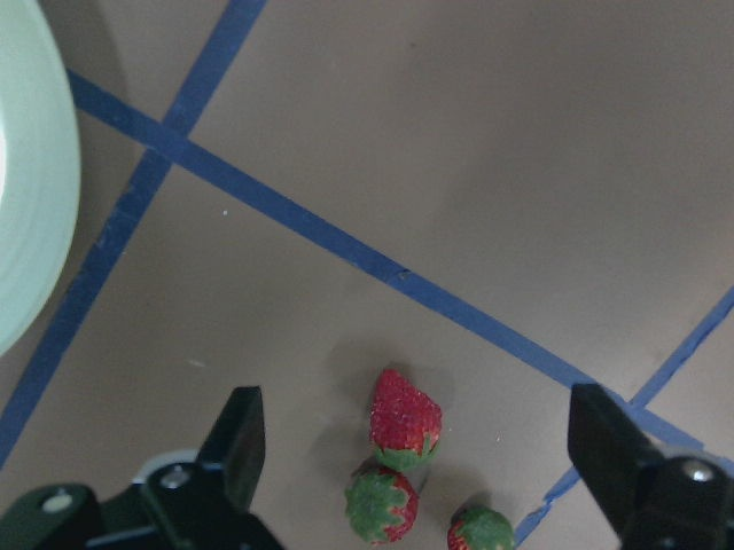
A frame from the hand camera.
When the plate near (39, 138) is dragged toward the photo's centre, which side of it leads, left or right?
Right

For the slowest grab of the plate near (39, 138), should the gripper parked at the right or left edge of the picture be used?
Right

